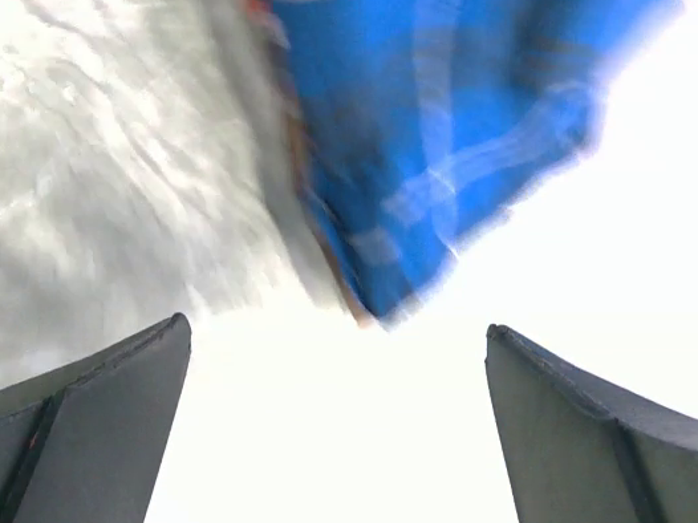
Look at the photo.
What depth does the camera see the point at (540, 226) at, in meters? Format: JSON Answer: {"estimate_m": 0.456}
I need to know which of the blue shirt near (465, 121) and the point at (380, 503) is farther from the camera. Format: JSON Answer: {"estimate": "point at (380, 503)"}
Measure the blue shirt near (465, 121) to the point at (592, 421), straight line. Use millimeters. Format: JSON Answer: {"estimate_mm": 180}
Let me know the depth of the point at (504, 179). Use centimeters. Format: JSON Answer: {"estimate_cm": 28.0}
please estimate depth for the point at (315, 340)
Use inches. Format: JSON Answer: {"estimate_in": 11.7}
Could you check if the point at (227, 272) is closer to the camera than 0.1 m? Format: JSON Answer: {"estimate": false}
